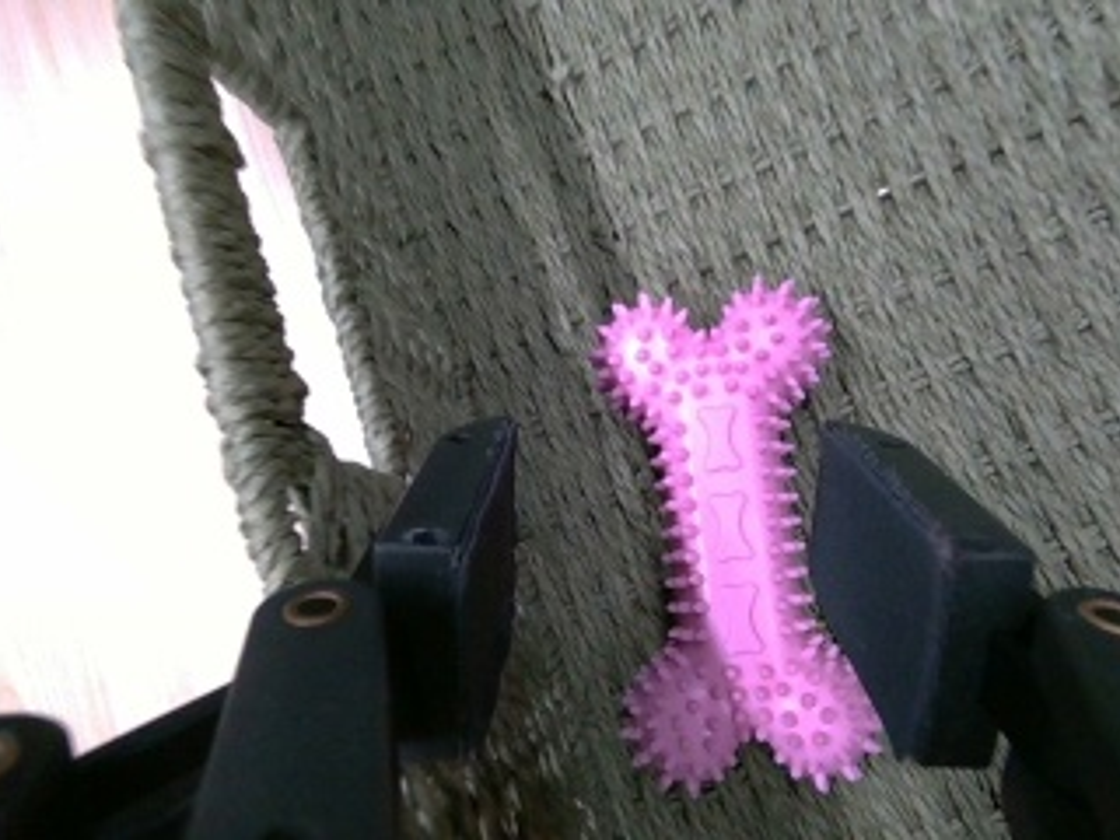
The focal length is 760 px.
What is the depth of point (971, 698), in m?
0.071
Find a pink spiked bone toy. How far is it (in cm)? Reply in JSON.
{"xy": [747, 673], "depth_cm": 17.0}
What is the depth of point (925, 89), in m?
0.209
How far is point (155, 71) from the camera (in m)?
0.114
